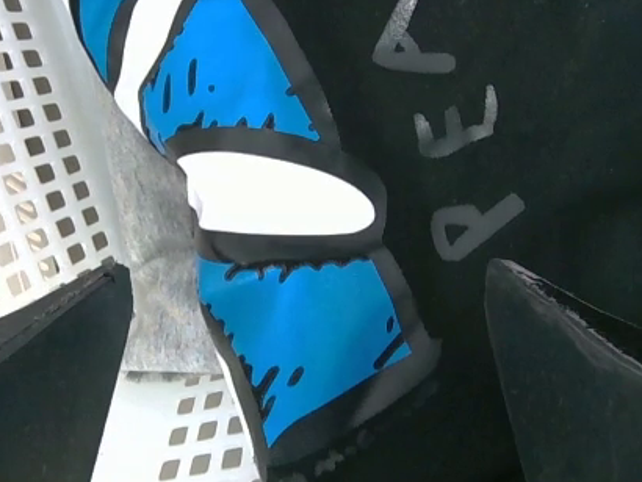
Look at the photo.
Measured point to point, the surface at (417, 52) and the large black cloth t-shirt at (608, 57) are 0.061 metres apart.
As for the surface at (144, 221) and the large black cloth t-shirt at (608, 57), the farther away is the surface at (144, 221).
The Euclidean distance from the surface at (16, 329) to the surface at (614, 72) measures 0.185 metres.
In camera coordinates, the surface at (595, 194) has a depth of 0.201 metres.
